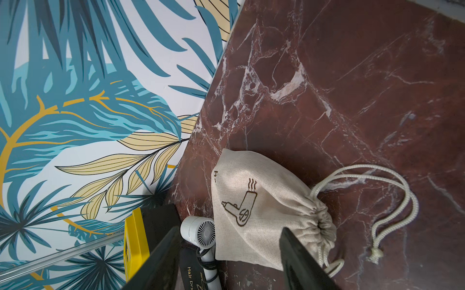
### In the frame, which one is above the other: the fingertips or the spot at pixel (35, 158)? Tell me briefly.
The spot at pixel (35, 158) appears above the fingertips in the frame.

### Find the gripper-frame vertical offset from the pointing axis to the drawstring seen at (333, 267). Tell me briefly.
Looks like 15.0 cm down.

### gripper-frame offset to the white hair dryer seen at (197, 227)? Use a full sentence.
The gripper should go 7.9 cm to the left, 27.3 cm down and 21.6 cm forward.

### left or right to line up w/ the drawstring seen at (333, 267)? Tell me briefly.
right

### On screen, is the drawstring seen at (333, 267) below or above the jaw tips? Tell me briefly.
The drawstring seen at (333, 267) appears below the jaw tips in the image.

